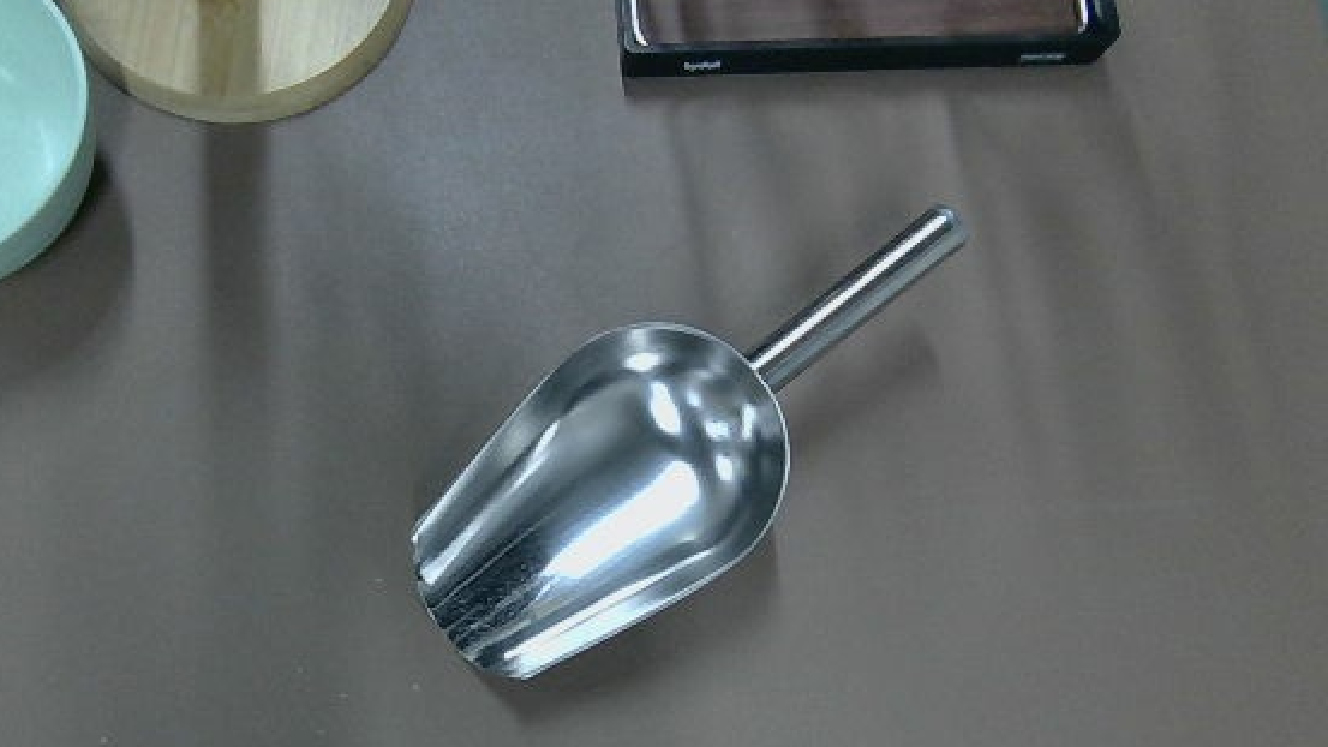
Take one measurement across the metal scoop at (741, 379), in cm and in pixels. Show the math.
Actual size: about 24.1 cm
Edge pixels: (451, 639), (937, 206)
Size in the image = sqrt((937 - 451)^2 + (639 - 206)^2) = 651 px
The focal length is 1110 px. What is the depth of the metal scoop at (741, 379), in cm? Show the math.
Depth = focal length * actual size / size in the image = 1110 * 24.1 / 651 = 41.1 cm
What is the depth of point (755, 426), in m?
0.40
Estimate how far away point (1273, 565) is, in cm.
44.4
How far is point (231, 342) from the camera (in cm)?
44.2
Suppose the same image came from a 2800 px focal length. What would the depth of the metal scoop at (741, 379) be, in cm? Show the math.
Depth = focal length * actual size / size in the image = 2800 * 24.1 / 651 = 103.7 cm
